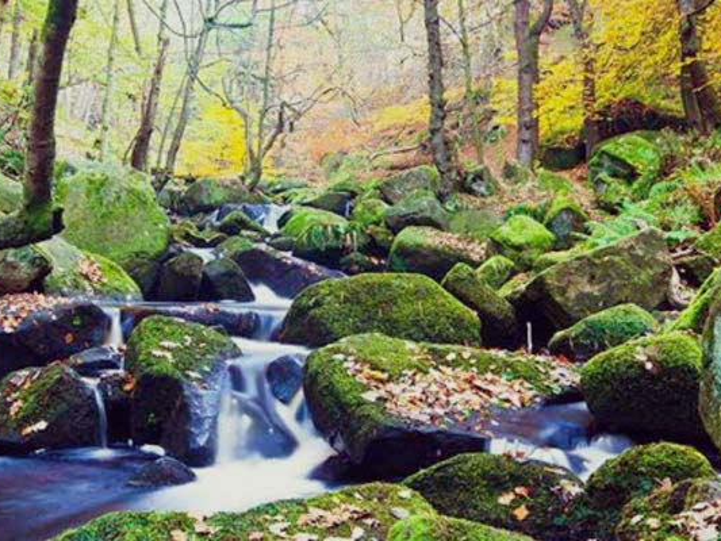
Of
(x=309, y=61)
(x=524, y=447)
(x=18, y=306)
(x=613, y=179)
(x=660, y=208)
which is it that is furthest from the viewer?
(x=309, y=61)

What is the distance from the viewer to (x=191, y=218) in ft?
59.7

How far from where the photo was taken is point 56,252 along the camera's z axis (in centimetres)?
1009

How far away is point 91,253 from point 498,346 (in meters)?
6.63

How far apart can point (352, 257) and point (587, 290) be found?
569 cm

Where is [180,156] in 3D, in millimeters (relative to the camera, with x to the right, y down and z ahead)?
(-8190, -5201, 31322)

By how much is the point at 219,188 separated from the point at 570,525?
16.5 meters

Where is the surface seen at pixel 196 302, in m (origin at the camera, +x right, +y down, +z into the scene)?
(-2.69, 0.52, 11.33)

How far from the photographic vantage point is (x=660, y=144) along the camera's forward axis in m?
15.0

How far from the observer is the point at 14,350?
730 cm

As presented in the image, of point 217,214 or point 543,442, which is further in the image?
point 217,214

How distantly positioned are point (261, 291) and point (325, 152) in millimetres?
20879

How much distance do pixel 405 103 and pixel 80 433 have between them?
27027 millimetres

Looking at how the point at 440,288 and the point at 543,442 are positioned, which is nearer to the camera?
the point at 543,442

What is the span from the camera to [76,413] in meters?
6.14

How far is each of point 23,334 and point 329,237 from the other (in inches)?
291

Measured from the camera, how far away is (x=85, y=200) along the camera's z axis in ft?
39.2

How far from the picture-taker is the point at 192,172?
30.1 metres

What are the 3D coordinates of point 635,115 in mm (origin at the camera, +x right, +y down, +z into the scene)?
(7036, -3989, 18628)

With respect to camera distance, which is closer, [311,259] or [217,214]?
[311,259]

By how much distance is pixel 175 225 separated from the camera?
1549cm

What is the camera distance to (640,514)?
369 cm

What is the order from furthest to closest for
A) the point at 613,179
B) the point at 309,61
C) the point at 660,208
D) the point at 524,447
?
the point at 309,61 → the point at 613,179 → the point at 660,208 → the point at 524,447
